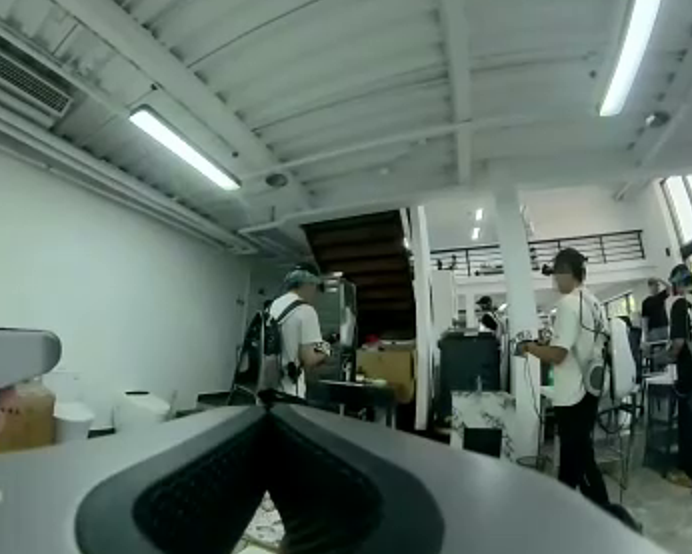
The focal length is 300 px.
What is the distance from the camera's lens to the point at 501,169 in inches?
110.34

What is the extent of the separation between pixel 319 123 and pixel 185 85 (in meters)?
1.089

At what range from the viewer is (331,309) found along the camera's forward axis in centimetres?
330.8

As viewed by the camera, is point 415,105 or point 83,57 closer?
point 83,57

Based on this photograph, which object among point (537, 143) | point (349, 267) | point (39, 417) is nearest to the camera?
point (39, 417)

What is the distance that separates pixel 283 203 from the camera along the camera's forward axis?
348.5 cm

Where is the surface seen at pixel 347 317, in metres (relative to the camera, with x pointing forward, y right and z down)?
(3.317, 0.017, 0.434)

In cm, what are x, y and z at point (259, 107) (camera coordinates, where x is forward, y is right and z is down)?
(202.6, -61.6, -130.2)

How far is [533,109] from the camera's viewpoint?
6.953 feet

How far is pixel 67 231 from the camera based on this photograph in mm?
1994

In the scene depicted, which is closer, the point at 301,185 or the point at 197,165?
the point at 197,165

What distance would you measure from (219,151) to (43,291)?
2064 millimetres

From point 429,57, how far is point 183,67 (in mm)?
1609

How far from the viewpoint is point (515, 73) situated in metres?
1.790

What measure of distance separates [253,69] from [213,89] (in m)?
0.357

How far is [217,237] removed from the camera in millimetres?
3606

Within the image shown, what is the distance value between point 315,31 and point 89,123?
2.060 meters

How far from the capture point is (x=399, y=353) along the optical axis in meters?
2.758

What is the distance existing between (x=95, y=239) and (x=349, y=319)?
9.220ft

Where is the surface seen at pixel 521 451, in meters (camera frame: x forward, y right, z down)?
(2.250, 1.474, 1.399)

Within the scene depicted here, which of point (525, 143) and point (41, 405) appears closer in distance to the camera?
point (41, 405)

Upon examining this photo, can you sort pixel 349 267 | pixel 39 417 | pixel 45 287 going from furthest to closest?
pixel 349 267 → pixel 45 287 → pixel 39 417

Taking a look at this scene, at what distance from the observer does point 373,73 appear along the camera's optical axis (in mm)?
1815
